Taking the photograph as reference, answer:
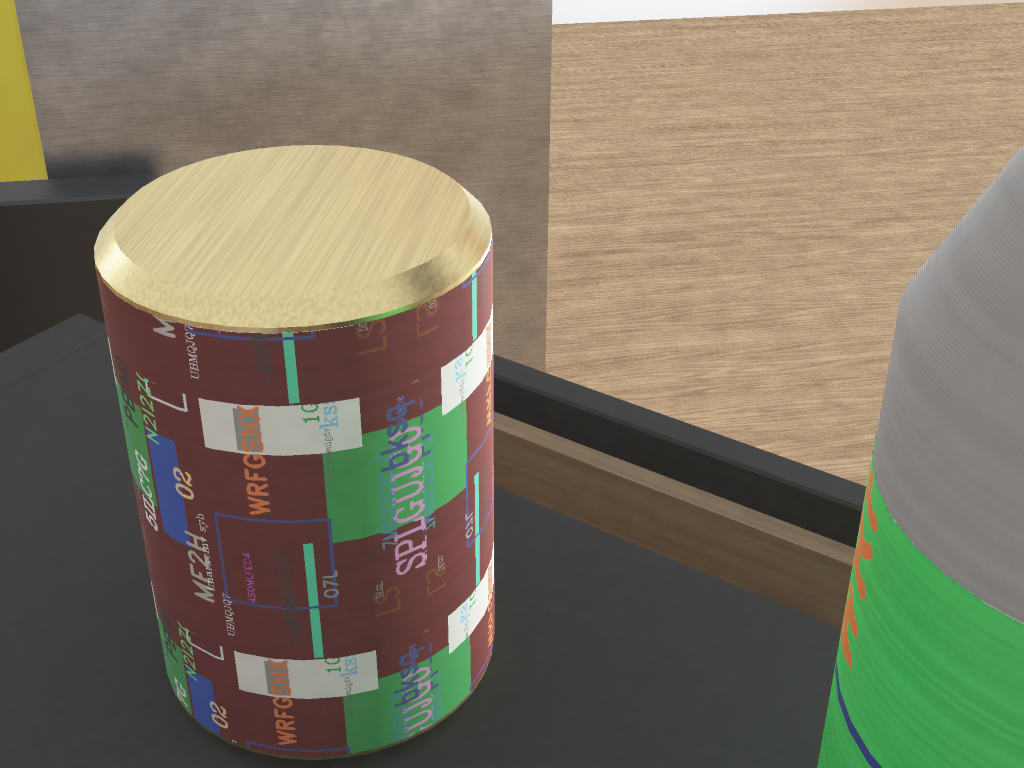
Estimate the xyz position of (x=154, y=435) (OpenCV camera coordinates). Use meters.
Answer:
(-0.065, 0.009, 0.248)

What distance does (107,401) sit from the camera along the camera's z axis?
40.2cm

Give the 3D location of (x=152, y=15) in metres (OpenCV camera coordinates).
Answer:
(-0.439, -0.450, 1.661)

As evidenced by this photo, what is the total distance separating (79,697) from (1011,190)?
232 mm

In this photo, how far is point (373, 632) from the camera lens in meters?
0.265

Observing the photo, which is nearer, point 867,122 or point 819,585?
point 819,585

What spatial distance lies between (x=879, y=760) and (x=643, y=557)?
17.0cm

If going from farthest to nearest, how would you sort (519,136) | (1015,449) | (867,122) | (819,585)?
(867,122) > (519,136) > (819,585) > (1015,449)

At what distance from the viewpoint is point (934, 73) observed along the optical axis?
4.360 m

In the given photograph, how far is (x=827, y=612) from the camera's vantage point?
40.3cm

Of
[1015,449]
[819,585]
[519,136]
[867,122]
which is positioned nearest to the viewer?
[1015,449]

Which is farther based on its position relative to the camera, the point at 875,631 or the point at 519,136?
the point at 519,136

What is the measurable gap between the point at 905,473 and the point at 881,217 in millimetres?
3425

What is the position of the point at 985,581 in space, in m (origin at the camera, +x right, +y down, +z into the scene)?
(0.051, 0.021, 0.146)

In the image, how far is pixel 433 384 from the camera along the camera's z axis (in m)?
0.245

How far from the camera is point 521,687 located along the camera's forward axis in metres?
0.303

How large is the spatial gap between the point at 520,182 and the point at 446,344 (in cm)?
163.6

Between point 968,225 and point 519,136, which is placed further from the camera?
point 519,136

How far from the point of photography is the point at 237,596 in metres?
0.258

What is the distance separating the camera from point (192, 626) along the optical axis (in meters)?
0.270

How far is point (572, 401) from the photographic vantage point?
437 mm

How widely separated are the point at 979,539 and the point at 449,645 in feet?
0.503

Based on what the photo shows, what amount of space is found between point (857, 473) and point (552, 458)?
2151mm
